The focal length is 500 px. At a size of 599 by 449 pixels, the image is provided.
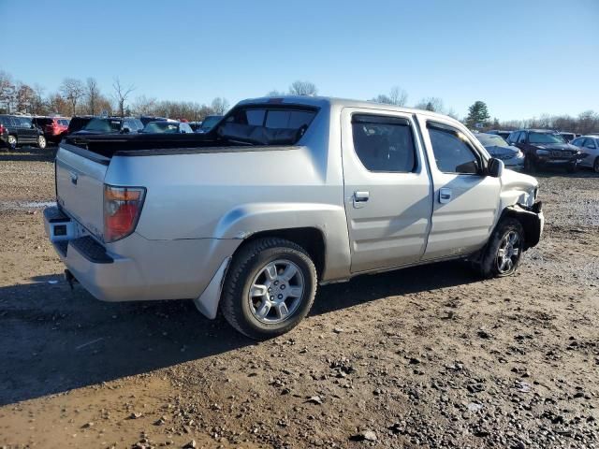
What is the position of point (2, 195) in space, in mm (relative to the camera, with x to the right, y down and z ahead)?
(-6035, -580, 10156)

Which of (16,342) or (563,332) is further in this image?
(563,332)

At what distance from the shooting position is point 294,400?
10.3 feet

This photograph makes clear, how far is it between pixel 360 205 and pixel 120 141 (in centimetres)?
252

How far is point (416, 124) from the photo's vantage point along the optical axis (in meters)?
4.75

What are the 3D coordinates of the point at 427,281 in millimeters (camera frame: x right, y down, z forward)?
(1458, 646, 5707)

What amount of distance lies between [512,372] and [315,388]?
1.48 m

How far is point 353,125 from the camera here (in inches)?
166

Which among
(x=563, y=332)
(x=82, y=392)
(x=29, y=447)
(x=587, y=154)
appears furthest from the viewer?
(x=587, y=154)

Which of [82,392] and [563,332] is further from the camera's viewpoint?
[563,332]

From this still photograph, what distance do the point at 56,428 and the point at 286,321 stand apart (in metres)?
1.79

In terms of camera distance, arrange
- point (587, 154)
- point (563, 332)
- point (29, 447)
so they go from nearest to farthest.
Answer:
point (29, 447) → point (563, 332) → point (587, 154)

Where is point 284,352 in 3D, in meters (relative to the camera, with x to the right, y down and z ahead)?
(-0.11, 0.97, 3.80)

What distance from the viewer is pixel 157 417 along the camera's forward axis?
2.90 metres

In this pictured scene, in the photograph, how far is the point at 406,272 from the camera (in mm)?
5973

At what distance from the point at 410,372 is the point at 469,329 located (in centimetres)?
108

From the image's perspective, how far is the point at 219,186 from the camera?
3.41 metres

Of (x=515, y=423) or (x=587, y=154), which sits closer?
(x=515, y=423)

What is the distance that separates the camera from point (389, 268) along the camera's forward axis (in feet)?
15.3

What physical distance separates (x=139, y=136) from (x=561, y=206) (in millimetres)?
10710

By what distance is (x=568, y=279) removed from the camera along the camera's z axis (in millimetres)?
6039

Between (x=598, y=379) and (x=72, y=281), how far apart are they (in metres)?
4.03

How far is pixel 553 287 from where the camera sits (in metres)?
5.70
